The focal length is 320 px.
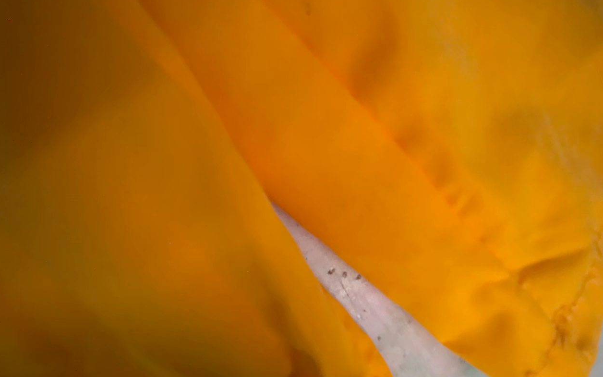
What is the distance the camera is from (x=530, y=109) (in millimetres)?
105

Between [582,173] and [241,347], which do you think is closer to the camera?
[241,347]

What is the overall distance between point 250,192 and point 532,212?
96 millimetres

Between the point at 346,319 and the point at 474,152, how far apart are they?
2.48 inches

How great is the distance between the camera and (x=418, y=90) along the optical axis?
94 mm

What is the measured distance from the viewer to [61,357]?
0.272ft

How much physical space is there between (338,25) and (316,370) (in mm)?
91

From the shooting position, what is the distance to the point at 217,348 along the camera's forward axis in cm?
8.7

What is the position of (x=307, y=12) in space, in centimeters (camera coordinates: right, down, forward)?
(0.2, -4.2, 8.9)

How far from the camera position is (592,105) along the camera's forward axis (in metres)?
0.114

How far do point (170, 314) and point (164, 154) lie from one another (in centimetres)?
3.9

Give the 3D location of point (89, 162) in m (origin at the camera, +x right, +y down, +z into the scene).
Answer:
(-0.051, -0.005, 0.081)

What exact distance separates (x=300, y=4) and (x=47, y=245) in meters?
0.084

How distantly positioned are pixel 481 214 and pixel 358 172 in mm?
45

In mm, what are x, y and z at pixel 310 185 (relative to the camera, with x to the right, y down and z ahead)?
(3, 0, 93)

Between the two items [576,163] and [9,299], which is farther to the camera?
[576,163]

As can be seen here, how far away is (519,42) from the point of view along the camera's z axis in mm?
103

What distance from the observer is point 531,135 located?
0.106 meters

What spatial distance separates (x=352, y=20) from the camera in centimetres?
9.1

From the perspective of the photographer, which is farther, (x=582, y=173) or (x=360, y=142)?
(x=582, y=173)

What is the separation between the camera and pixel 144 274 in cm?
8.4
